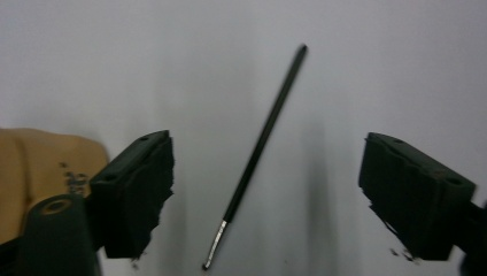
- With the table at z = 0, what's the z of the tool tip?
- 0.037 meters
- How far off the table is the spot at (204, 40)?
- 0.000 meters
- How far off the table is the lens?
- 0.150 meters
